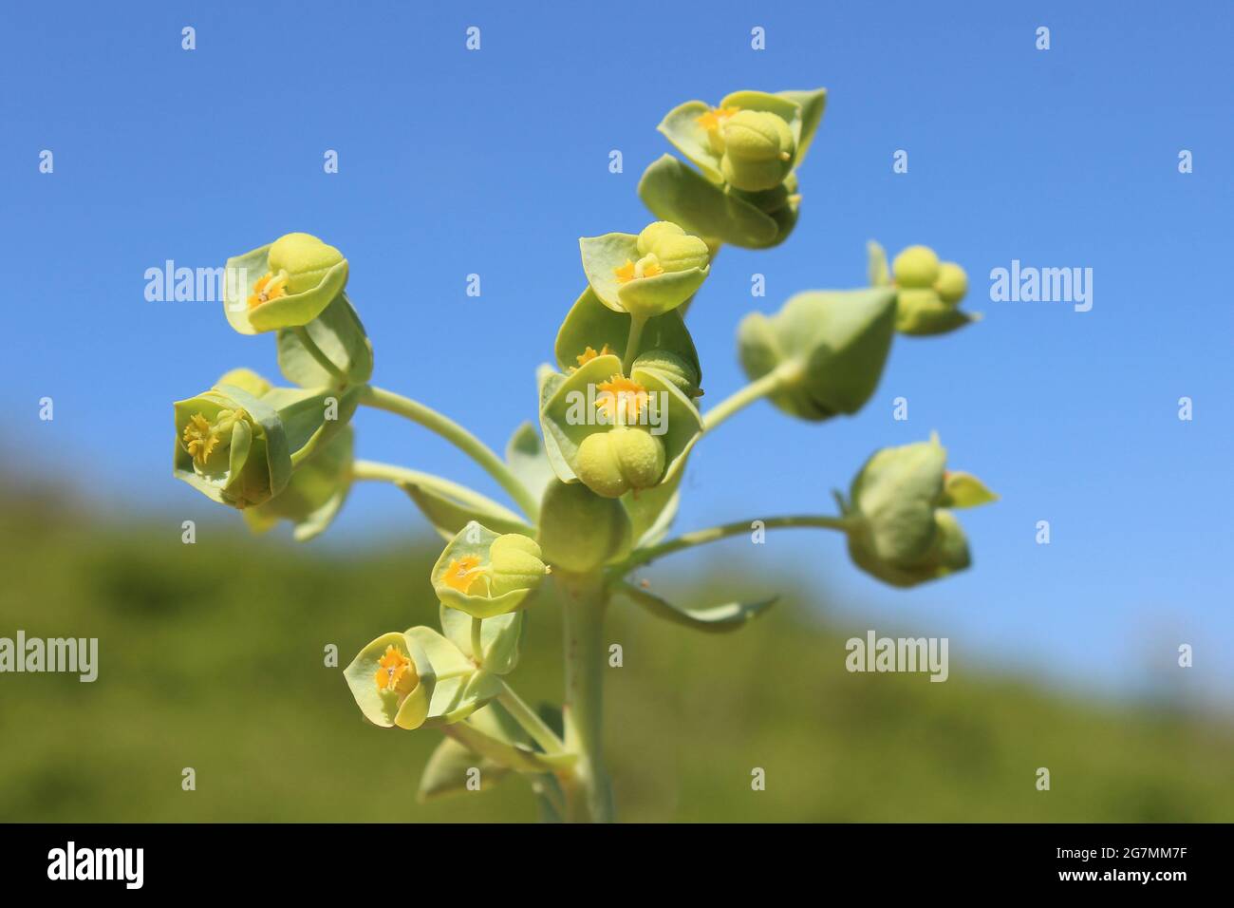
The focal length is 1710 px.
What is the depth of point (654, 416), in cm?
8.7
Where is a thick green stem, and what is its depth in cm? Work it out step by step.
Pixel: (584, 694)
Endpoints: (581, 576), (591, 821)
Size in the image = sqrt((591 - 581)^2 + (821 - 576)^2) = 245 px
True size: about 1.5 cm
Depth = focal length * true size / size in the image = 1710 * 1.5 / 245 = 10.5 cm
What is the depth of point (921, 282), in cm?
11.3
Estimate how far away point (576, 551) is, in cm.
9.6
